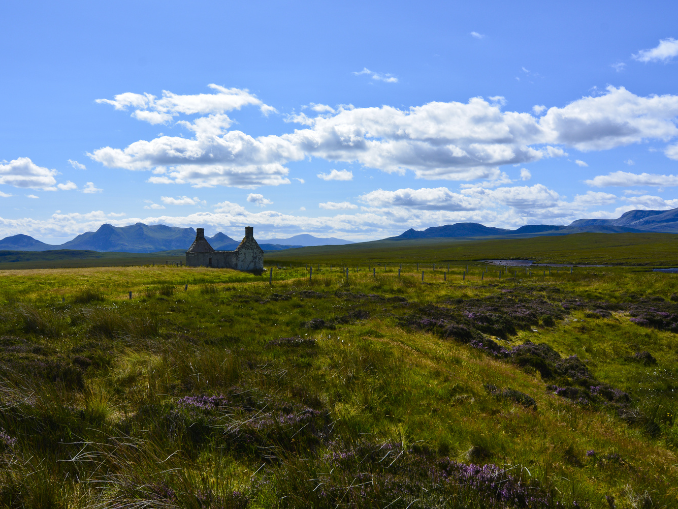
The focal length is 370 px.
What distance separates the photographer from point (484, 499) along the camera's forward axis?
466cm

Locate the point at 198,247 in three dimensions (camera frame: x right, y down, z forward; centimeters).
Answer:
(-2422, -110, 6257)

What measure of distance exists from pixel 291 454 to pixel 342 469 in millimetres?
731

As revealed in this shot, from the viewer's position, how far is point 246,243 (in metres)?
58.0

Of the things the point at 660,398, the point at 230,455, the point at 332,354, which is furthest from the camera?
the point at 660,398

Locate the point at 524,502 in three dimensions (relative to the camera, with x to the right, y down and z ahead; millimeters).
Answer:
(2361, 3175, 4774)

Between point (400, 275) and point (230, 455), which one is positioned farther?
point (400, 275)

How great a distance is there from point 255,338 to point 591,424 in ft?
33.8

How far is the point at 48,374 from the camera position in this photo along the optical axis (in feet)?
25.1

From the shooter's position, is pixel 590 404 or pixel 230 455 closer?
pixel 230 455

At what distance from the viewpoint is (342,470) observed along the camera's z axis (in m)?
4.69

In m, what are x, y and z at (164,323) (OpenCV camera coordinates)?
(-7.14, 2.85, 14.81)

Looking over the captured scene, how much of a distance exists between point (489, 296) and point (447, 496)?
27.1m

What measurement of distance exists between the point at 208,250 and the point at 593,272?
57127 mm

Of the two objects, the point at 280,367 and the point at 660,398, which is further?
the point at 660,398

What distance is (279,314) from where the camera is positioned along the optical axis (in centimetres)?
1869

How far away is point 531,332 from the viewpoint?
782 inches

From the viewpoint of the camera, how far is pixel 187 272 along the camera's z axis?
158 ft

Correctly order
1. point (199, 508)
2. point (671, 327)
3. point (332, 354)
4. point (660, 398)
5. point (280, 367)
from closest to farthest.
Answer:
point (199, 508), point (280, 367), point (332, 354), point (660, 398), point (671, 327)

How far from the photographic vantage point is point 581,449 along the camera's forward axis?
7.40 meters

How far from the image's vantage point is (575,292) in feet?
106

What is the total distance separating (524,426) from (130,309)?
1722 cm

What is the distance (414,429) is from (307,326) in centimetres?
924
